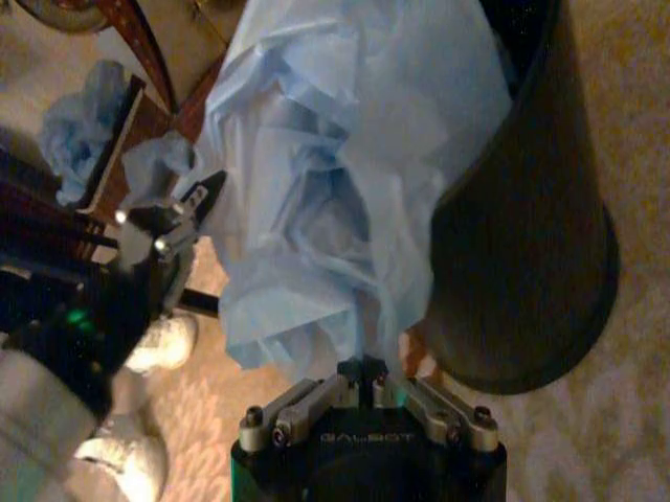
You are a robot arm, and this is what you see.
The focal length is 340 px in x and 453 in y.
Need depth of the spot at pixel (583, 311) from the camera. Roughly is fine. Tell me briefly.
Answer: Roughly 284 mm.
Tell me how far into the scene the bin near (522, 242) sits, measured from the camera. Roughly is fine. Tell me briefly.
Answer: I'd estimate 213 mm.
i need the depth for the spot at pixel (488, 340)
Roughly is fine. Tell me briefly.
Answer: Around 277 mm.
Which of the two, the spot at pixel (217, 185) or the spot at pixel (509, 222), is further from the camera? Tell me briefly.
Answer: That would be the spot at pixel (217, 185).
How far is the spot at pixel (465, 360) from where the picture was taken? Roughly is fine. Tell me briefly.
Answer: The spot at pixel (465, 360) sits about 315 mm away.
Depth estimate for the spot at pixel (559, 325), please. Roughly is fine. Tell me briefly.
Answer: Roughly 274 mm from the viewpoint.
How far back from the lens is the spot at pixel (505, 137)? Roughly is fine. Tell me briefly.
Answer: Looks like 175 mm.
